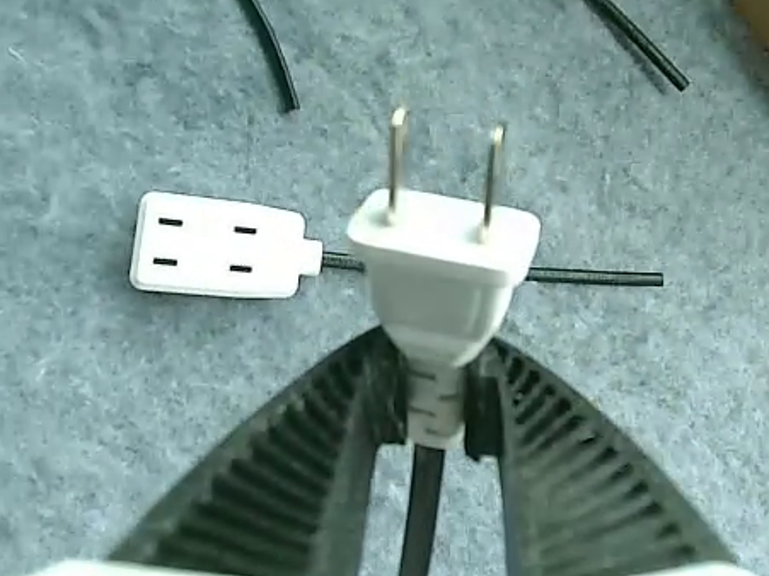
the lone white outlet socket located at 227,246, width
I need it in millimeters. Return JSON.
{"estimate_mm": 30}
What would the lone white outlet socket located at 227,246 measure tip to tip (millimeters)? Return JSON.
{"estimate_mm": 56}
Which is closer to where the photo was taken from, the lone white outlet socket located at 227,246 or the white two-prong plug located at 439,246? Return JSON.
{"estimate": "white two-prong plug"}
